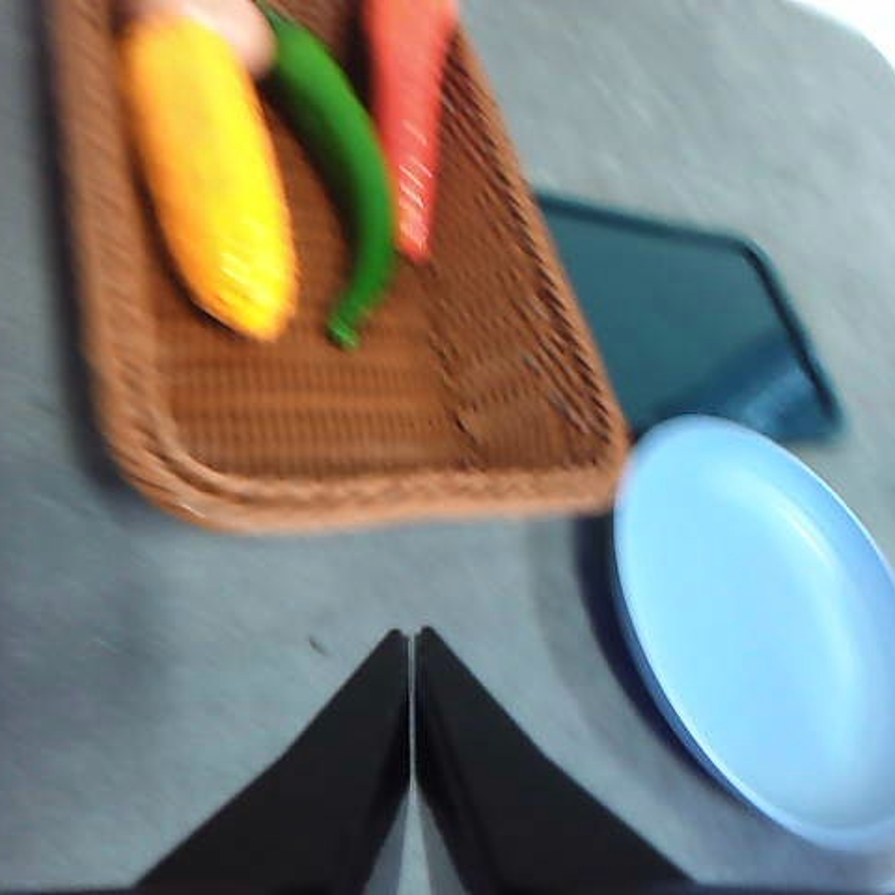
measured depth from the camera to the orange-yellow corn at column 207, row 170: 302 mm
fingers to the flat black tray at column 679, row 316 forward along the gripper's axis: 402 mm
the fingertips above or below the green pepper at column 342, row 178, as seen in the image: Below
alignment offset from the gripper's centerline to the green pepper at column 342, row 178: 33 mm to the left, 52 mm up
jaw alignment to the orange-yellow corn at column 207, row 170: 74 mm to the left, 58 mm up
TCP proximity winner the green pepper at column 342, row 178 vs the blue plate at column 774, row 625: The green pepper
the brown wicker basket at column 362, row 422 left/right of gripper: Left
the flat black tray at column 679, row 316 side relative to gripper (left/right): Right
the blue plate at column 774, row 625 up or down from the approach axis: Down
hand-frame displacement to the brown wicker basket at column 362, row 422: 21 mm to the left, 38 mm down, 217 mm forward
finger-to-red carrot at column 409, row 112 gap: 322 mm
